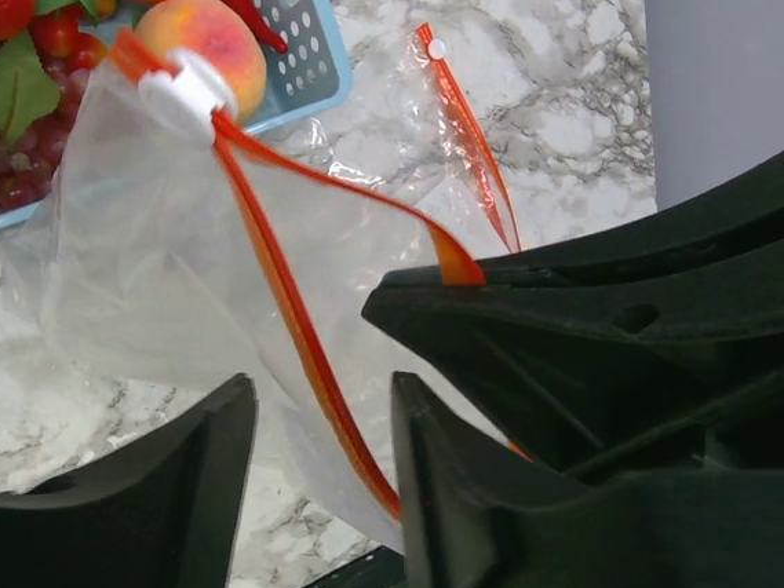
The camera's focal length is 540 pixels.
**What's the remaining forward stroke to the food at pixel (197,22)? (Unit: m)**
0.233 metres

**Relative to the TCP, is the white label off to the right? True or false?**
True

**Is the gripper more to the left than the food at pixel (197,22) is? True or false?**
False

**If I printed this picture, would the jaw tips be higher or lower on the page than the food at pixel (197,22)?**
Lower

